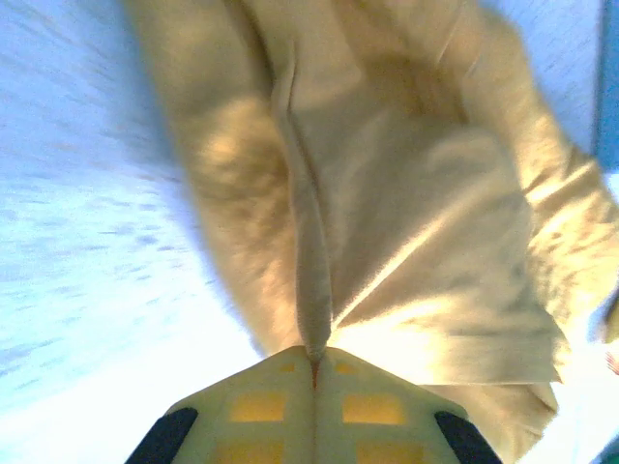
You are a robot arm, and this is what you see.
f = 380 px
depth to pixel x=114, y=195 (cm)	13
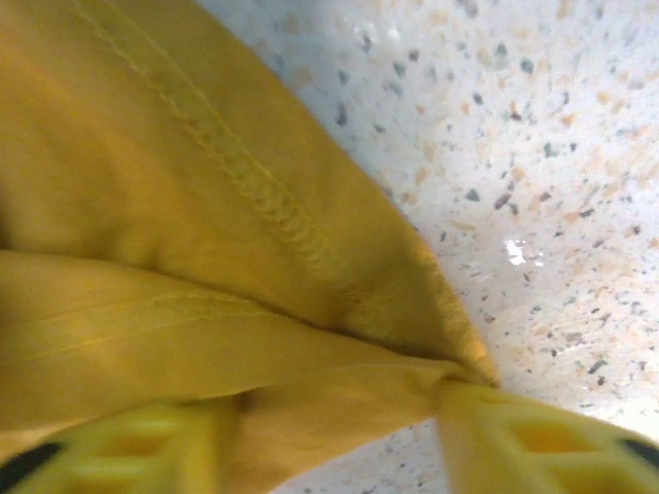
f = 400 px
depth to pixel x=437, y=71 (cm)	7
